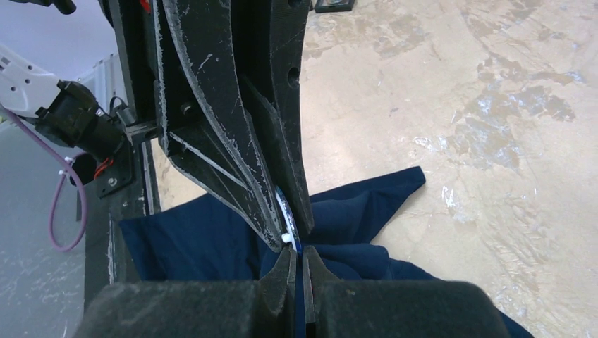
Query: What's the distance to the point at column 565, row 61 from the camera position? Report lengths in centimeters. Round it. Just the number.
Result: 37
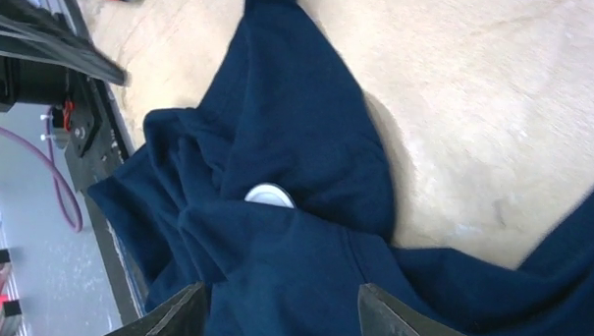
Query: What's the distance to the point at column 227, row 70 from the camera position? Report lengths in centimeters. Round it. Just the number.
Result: 32
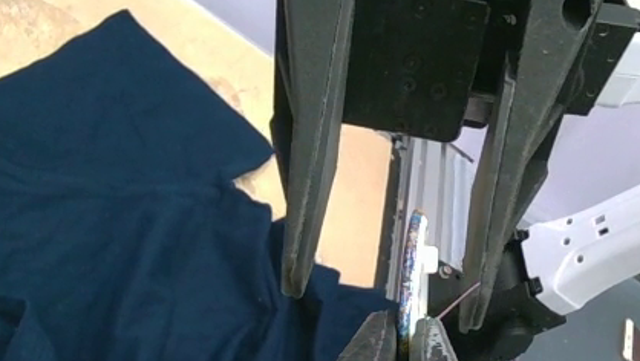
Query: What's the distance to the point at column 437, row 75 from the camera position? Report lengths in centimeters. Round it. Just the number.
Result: 19
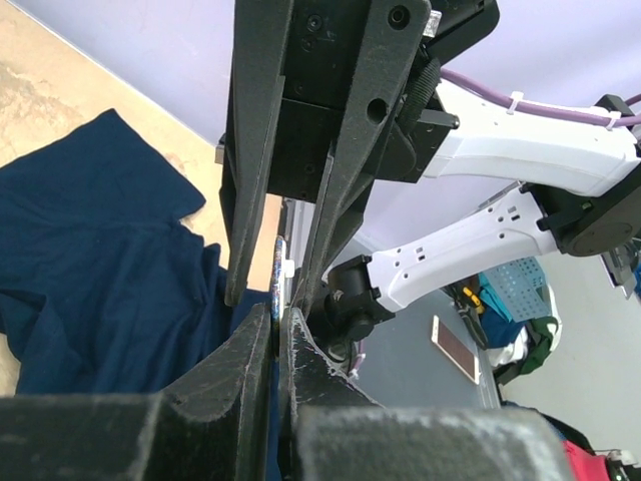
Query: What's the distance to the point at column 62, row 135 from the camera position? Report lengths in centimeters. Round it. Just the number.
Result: 49
